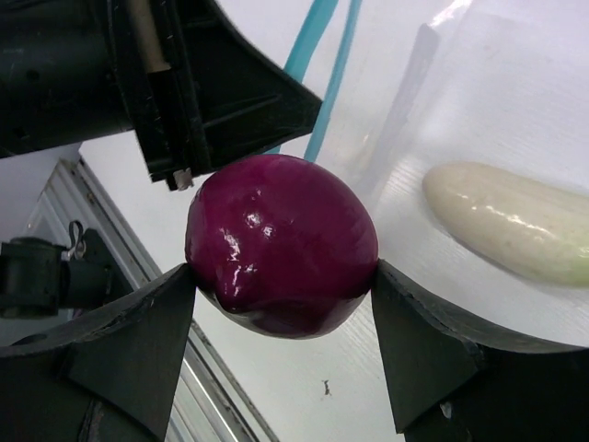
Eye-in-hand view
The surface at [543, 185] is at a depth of 22 centimeters.
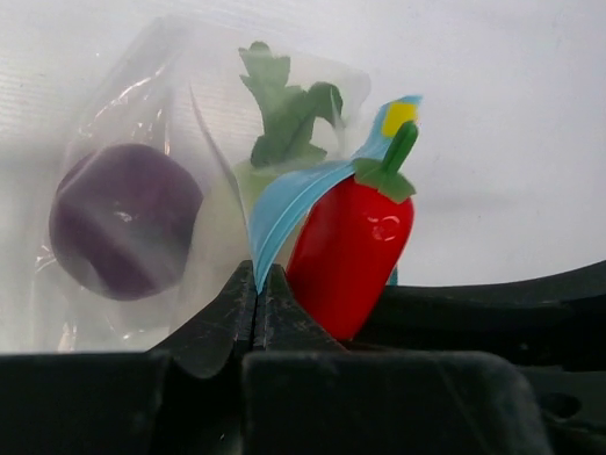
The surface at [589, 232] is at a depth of 54 centimeters.
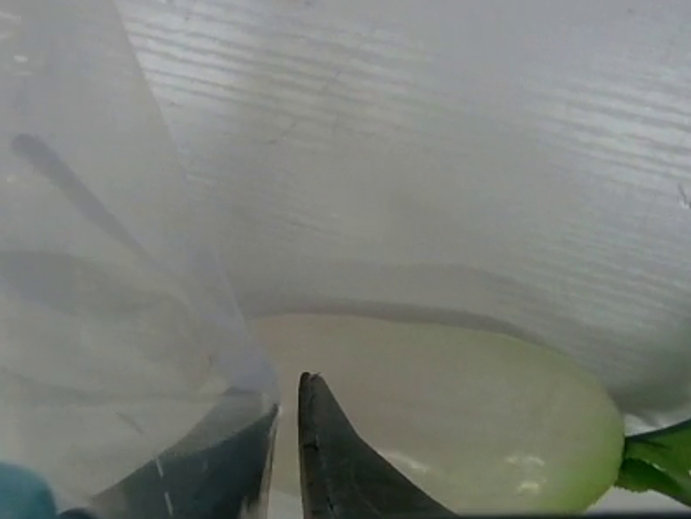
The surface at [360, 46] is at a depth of 21 centimeters.
